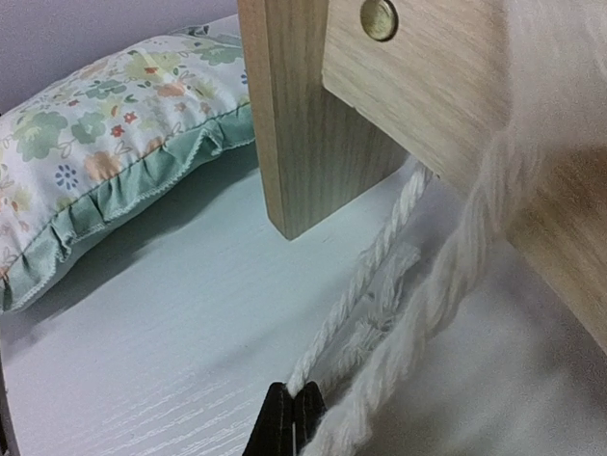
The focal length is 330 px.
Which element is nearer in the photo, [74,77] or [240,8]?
[240,8]

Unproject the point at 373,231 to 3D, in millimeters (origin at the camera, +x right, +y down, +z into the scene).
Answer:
(31, 2, 143)

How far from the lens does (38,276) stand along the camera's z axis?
103mm

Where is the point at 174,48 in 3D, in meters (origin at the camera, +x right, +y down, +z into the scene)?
(-0.065, -0.092, 0.144)

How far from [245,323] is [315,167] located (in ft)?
0.21

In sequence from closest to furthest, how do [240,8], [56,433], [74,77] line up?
[240,8] < [56,433] < [74,77]

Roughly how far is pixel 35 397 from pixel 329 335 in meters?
0.14

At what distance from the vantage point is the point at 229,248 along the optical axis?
14.2 centimetres

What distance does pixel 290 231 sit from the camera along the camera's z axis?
0.451 ft

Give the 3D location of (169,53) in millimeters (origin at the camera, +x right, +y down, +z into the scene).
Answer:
(-67, -88, 141)

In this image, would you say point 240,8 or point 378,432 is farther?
point 378,432

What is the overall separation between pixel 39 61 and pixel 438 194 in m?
0.39

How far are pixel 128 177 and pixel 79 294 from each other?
2.54 inches

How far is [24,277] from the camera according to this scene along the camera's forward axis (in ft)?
0.33

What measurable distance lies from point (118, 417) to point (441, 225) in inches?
6.25

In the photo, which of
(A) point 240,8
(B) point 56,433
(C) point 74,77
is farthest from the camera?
(C) point 74,77

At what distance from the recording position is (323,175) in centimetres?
12.1

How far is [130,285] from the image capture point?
0.13m

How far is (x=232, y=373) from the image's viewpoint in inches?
4.37

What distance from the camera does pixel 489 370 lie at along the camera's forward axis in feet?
0.34

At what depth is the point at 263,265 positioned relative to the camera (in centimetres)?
13.6

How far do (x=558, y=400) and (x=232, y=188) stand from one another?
0.18m
